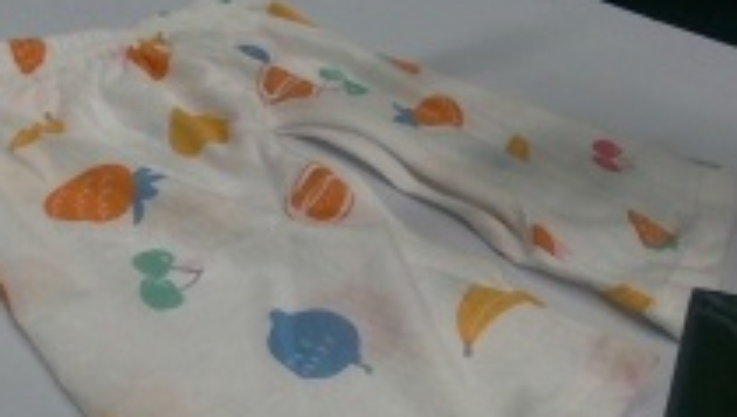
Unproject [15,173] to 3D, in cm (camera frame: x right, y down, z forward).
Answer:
(-12.7, -1.3, 26.0)

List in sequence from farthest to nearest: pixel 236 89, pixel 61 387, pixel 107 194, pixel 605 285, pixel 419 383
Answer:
pixel 236 89, pixel 605 285, pixel 107 194, pixel 419 383, pixel 61 387

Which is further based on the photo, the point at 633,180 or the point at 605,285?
the point at 633,180

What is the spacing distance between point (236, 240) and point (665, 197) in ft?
0.682

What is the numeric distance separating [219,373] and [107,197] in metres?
0.088

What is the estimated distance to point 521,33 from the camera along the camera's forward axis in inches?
20.57

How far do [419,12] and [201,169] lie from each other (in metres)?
0.268

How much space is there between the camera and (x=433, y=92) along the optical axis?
1.334ft

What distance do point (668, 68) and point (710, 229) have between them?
0.202 metres

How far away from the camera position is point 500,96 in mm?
420

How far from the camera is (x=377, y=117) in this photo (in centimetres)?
36.1

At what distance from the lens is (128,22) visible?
1.330ft

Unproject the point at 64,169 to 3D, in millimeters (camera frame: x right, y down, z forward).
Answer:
(-112, -15, 268)

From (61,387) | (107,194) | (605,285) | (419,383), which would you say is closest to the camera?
(61,387)

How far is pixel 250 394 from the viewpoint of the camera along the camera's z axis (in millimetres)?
206

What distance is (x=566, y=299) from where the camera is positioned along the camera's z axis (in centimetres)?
28.4

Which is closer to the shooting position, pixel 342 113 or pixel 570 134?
pixel 342 113

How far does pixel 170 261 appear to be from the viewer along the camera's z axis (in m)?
0.243

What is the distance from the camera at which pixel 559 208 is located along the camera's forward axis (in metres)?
0.327

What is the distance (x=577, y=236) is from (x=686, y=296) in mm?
43

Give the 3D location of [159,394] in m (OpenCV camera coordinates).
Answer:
(-0.056, 0.050, 0.196)

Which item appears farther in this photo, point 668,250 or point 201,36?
point 201,36

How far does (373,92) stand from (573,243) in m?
0.137
